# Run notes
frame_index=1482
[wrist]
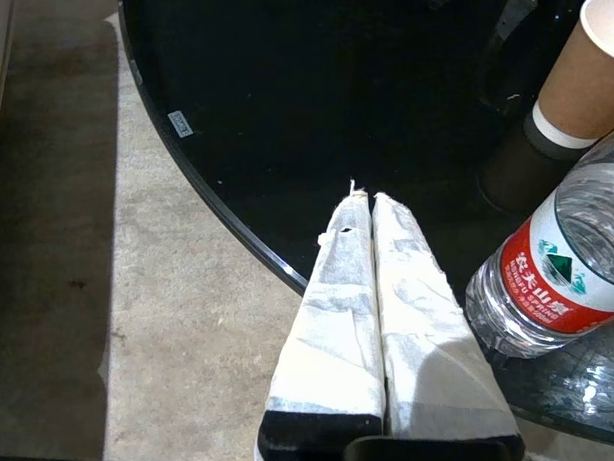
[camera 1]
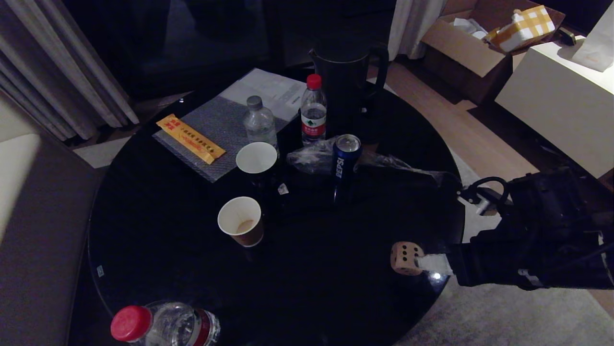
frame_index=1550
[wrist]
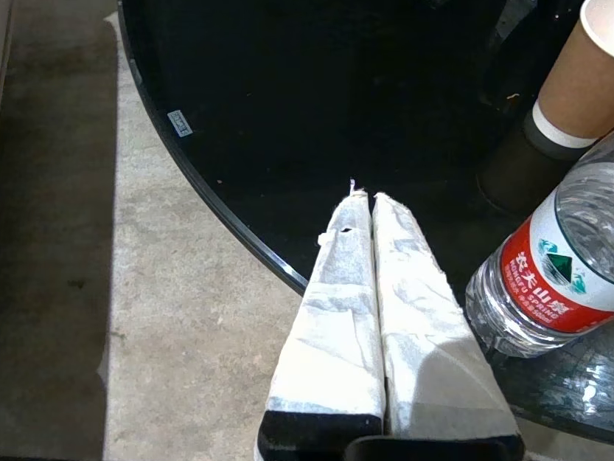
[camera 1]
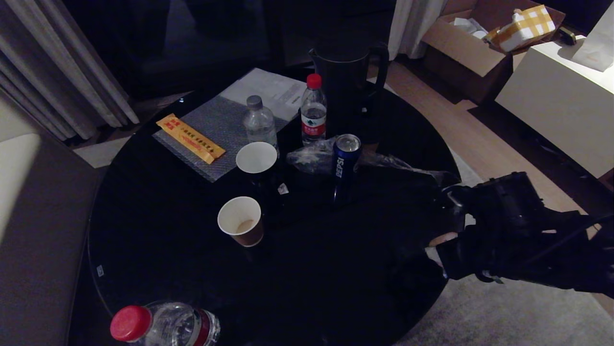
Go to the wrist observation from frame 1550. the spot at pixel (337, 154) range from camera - 0.359 m
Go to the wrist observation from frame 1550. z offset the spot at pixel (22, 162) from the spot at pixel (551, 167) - 0.469 m
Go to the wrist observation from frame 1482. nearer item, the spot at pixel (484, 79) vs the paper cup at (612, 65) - the paper cup at (612, 65)
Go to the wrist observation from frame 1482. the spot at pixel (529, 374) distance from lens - 0.287 m
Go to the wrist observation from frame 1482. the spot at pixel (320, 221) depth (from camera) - 0.328 m
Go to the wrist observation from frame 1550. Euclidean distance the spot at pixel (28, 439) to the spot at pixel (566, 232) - 0.707 m
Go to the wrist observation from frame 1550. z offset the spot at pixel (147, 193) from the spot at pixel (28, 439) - 0.190 m
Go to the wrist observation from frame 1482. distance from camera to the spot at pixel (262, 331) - 0.727 m
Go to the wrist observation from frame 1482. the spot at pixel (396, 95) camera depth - 0.395 m
